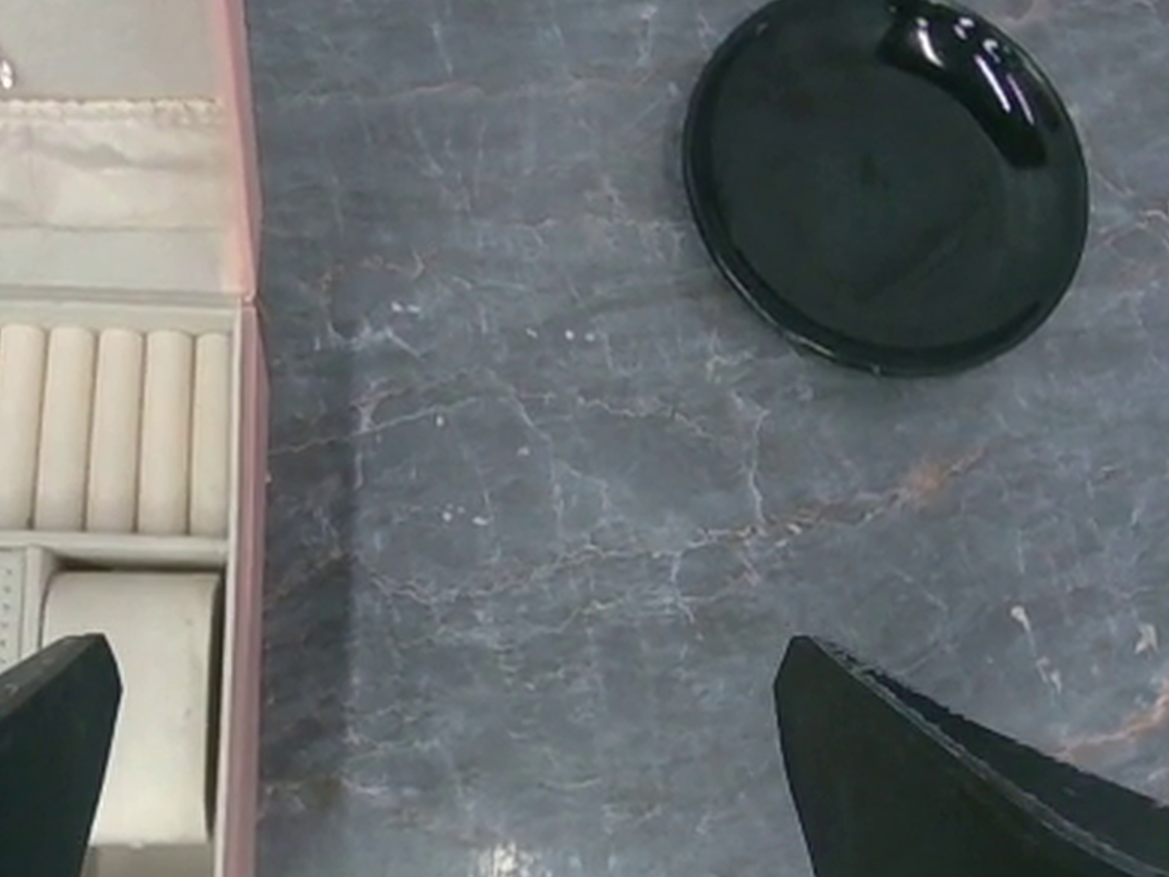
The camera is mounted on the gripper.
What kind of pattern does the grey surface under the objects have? It has a marble-like pattern of irregular pale and rusty-brown veins.
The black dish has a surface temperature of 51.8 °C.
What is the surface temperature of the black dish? The black dish's surface temperature is 51.8 °C.
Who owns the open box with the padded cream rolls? The photo can't tell us who owns the box.
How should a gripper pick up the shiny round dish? It should grip the dish gently by its rim and keep it level, as its glossy surface may be slippery.
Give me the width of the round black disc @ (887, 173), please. 151 mm.
